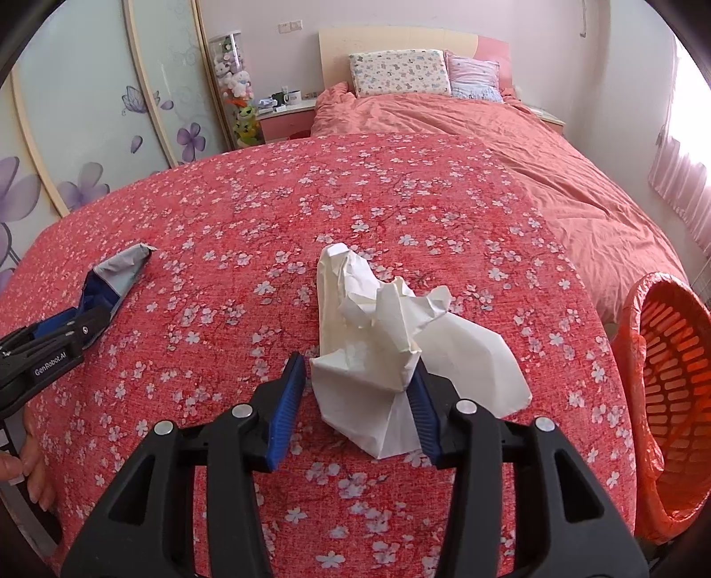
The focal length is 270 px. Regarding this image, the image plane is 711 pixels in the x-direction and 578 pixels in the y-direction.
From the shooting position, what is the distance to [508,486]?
0.08 metres

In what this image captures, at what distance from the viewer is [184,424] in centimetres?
10.6

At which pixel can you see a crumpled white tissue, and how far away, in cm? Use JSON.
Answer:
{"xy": [382, 338], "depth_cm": 9.7}

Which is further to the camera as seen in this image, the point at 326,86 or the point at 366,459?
the point at 326,86

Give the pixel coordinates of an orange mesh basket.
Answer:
[667,400]

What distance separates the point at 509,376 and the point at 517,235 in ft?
0.38

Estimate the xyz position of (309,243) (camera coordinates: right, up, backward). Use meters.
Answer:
(-0.030, 0.032, -0.180)

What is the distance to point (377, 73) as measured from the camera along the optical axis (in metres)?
1.33

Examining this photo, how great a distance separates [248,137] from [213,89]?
1.722 ft

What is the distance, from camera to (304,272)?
0.541 feet

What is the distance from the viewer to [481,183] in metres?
0.22

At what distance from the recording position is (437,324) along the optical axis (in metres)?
0.12

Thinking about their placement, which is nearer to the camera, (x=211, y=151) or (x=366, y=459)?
(x=366, y=459)

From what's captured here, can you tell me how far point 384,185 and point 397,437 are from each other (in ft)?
0.63

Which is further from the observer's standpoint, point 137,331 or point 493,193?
point 493,193

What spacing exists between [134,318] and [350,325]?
0.17 metres

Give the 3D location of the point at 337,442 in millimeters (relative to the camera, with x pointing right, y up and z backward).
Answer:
(-8, -63, -101)

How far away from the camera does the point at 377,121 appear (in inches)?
41.58

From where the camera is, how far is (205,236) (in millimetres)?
200
